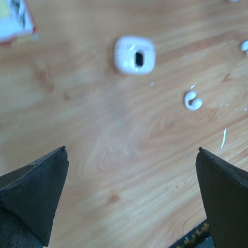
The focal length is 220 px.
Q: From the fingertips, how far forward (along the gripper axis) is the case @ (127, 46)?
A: 0.160 m
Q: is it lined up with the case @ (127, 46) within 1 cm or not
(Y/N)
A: N
